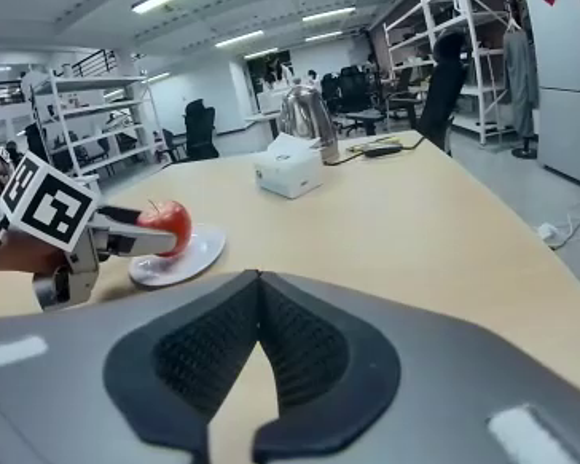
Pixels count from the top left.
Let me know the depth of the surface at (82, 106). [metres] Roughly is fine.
Somewhere near 2.2 m.
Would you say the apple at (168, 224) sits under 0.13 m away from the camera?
No
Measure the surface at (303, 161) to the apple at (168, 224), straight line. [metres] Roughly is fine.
Somewhere around 0.3 m.
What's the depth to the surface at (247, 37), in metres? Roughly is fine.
Approximately 3.9 m.
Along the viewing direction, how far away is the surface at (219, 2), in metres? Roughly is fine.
Around 2.8 m.
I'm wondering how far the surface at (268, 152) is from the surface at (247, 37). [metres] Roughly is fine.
About 5.2 m apart.
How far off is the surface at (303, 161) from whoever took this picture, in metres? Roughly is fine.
Its depth is about 0.4 m.
